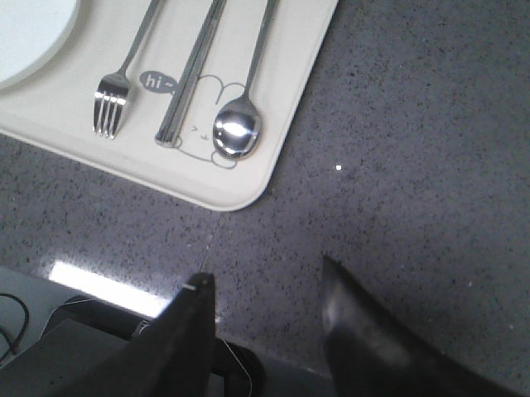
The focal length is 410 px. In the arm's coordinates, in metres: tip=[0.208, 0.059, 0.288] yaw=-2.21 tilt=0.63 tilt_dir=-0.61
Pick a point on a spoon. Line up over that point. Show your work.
Spoon: pixel (238, 124)
Where the gripper would land: (277, 302)
Error right in the image ~ -0.027 m
Error up in the image ~ 0.132 m
Image right, in the arm's axes = (cos(yaw), sin(yaw)) = (cos(-2.21), sin(-2.21)) = (-0.597, -0.803)
Image up, in the arm's axes = (-sin(yaw), cos(yaw)) = (0.803, -0.597)
Move = error right * image right + error up * image up = -0.027 * (-0.597, -0.803) + 0.132 * (0.803, -0.597) = (0.122, -0.057) m
Goal = tip + move = (0.208, 0.059) + (0.122, -0.057) = (0.330, 0.002) m
Length of the move = sqrt(0.122**2 + (-0.057)**2) = 0.135 m
Lined up before moving (within 0.02 m)? 0.135 >= 0.02, so no
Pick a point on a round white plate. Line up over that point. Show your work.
Round white plate: pixel (36, 26)
Where the gripper would land: (277, 302)
Error right in the image ~ -0.194 m
Error up in the image ~ 0.224 m
Image right, in the arm's axes = (cos(yaw), sin(yaw)) = (cos(-2.21), sin(-2.21)) = (-0.597, -0.803)
Image up, in the arm's axes = (-sin(yaw), cos(yaw)) = (0.803, -0.597)
Move = error right * image right + error up * image up = -0.194 * (-0.597, -0.803) + 0.224 * (0.803, -0.597) = (0.296, 0.022) m
Goal = tip + move = (0.208, 0.059) + (0.296, 0.022) = (0.504, 0.081) m
Length of the move = sqrt(0.296**2 + 0.022**2) = 0.297 m
Lined up before moving (within 0.02 m)? 0.297 >= 0.02, so no
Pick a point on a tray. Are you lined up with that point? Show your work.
Tray: pixel (46, 109)
Where the gripper would land: (277, 302)
Error right in the image ~ -0.179 m
Error up in the image ~ 0.151 m
Image right, in the arm's axes = (cos(yaw), sin(yaw)) = (cos(-2.21), sin(-2.21)) = (-0.597, -0.803)
Image up, in the arm's axes = (-sin(yaw), cos(yaw)) = (0.803, -0.597)
Move = error right * image right + error up * image up = -0.179 * (-0.597, -0.803) + 0.151 * (0.803, -0.597) = (0.228, 0.054) m
Goal = tip + move = (0.208, 0.059) + (0.228, 0.054) = (0.436, 0.113) m
Length of the move = sqrt(0.228**2 + 0.054**2) = 0.234 m
Lined up (within 0.02 m)? 0.234 >= 0.02, so no
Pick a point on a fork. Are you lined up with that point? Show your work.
Fork: pixel (114, 86)
Where the gripper would land: (277, 302)
Error right in the image ~ -0.122 m
Error up in the image ~ 0.164 m
Image right, in the arm's axes = (cos(yaw), sin(yaw)) = (cos(-2.21), sin(-2.21)) = (-0.597, -0.803)
Image up, in the arm's axes = (-sin(yaw), cos(yaw)) = (0.803, -0.597)
Move = error right * image right + error up * image up = -0.122 * (-0.597, -0.803) + 0.164 * (0.803, -0.597) = (0.205, 0.000) m
Goal = tip + move = (0.208, 0.059) + (0.205, 0.000) = (0.413, 0.059) m
Length of the move = sqrt(0.205**2 + 0.000**2) = 0.205 m
Lined up (within 0.02 m)? 0.205 >= 0.02, so no
